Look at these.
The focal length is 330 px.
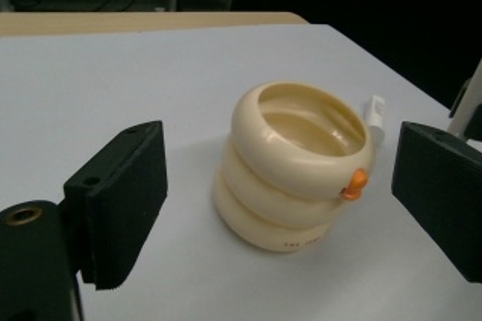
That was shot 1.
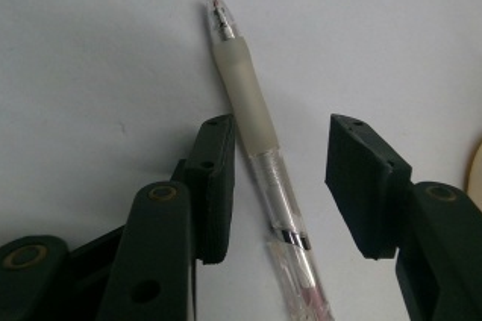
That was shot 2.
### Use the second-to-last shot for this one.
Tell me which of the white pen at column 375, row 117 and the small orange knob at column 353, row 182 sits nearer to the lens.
small orange knob

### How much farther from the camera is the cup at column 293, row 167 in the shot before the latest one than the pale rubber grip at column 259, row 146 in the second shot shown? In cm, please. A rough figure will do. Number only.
8

